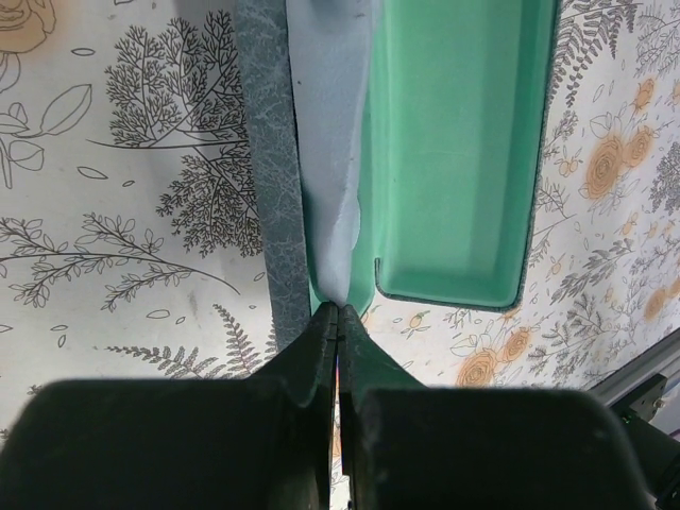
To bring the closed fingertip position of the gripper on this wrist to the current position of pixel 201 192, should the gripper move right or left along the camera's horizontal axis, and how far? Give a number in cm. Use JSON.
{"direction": "left", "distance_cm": 5.2}

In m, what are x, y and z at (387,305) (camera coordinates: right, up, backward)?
(0.025, -0.026, -0.230)

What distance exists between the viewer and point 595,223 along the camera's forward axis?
0.31m

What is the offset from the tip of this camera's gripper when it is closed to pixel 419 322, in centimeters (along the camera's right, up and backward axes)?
(4.8, -1.9, -9.9)

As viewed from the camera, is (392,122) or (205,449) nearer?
(205,449)

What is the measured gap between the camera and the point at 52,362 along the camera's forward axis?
15.3cm

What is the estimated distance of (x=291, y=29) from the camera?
110mm

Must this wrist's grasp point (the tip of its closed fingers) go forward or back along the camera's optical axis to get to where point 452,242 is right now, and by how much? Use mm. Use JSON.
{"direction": "forward", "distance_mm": 19}

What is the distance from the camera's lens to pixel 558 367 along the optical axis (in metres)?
0.36

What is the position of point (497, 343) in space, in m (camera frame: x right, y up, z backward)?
(0.114, -0.062, -0.301)

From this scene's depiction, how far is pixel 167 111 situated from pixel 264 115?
0.05 metres

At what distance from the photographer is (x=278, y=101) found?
116mm

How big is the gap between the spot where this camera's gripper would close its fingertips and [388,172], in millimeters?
60

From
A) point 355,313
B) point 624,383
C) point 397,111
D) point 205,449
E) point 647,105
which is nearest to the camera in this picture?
point 205,449

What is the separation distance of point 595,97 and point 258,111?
0.24 metres

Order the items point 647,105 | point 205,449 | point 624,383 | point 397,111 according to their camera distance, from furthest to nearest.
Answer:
point 624,383
point 647,105
point 397,111
point 205,449

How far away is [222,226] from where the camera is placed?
0.551ft

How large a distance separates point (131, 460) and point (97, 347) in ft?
0.50

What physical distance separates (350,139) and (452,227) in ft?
0.22

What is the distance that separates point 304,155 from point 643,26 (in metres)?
0.27

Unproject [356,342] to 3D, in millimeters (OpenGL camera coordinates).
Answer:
(4, -21, -103)

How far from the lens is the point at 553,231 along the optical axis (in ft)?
0.94

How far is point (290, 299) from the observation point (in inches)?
5.43

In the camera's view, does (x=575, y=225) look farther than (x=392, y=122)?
Yes

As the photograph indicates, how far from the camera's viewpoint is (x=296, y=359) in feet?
0.30

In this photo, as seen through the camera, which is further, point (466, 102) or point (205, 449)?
point (466, 102)

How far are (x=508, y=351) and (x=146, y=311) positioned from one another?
0.839ft
